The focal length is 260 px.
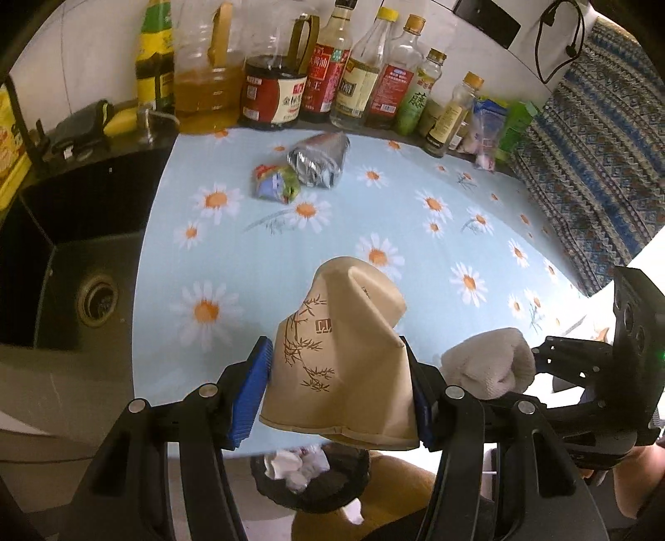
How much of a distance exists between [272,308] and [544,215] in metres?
0.751

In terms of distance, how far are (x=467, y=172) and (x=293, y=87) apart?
39.0 centimetres

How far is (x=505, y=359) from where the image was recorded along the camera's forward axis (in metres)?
0.127

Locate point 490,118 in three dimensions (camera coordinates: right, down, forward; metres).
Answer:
(0.367, -0.374, 0.432)

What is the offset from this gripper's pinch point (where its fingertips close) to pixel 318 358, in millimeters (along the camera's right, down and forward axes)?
(-6, -3, -33)

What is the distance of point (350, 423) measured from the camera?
0.264ft

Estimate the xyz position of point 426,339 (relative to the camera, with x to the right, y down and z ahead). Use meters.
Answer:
(0.096, 0.063, 0.248)

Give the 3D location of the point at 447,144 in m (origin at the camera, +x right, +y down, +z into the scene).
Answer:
(0.224, -0.265, 0.423)

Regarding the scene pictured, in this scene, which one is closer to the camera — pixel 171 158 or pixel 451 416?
pixel 451 416

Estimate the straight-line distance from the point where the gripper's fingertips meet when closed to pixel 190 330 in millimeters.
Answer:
137

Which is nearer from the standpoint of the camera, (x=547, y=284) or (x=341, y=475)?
(x=547, y=284)

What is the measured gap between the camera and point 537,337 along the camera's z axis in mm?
299

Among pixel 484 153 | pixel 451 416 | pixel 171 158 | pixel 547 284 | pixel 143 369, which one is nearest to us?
pixel 451 416

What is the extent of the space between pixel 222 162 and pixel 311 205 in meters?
0.140

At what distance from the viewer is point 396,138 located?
44.7cm

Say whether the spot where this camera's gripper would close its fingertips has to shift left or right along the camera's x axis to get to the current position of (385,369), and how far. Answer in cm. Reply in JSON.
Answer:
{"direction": "right", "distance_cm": 1.9}

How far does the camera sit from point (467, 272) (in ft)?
1.028

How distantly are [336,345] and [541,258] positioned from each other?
0.538 metres

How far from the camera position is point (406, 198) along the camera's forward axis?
351 millimetres

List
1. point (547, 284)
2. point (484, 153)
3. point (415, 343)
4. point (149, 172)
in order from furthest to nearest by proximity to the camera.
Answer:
point (484, 153) > point (547, 284) > point (149, 172) > point (415, 343)

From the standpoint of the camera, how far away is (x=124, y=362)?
159 mm

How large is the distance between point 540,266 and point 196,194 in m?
0.593

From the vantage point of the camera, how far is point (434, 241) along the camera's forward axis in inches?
12.70

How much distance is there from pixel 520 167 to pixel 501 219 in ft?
1.225

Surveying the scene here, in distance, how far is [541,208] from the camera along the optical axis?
545mm

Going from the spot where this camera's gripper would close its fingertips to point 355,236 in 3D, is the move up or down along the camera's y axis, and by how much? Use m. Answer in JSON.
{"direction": "up", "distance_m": 0.082}
